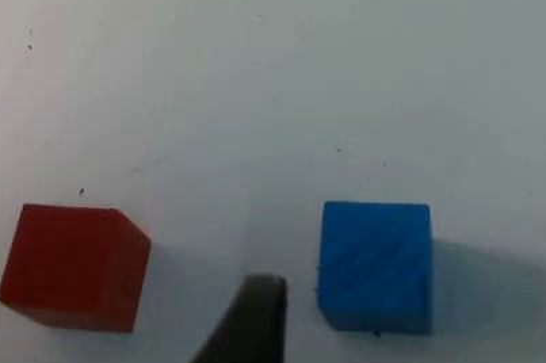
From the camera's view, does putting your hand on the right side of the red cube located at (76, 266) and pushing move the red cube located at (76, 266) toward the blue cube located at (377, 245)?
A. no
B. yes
A
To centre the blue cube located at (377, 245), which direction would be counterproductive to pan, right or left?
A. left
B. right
A
